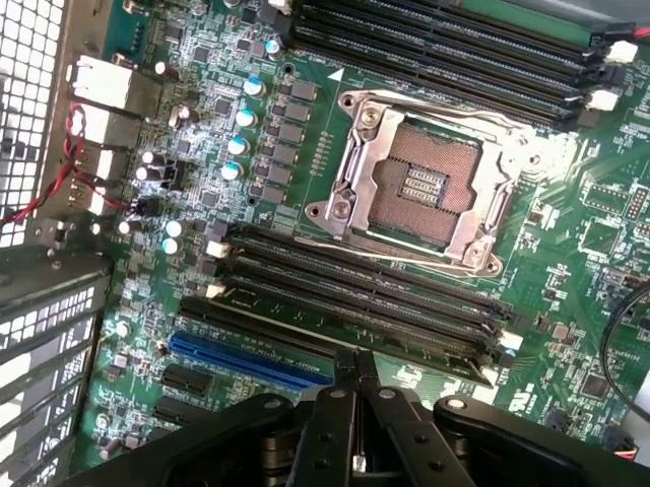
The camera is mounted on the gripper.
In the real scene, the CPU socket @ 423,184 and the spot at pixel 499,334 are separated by 8.2 cm, point to point.
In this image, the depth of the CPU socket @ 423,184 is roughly 19.5 cm.
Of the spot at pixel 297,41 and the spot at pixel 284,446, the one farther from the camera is the spot at pixel 297,41.
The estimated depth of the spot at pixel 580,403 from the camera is 20.9 cm.
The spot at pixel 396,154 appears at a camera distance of 19.3 cm.
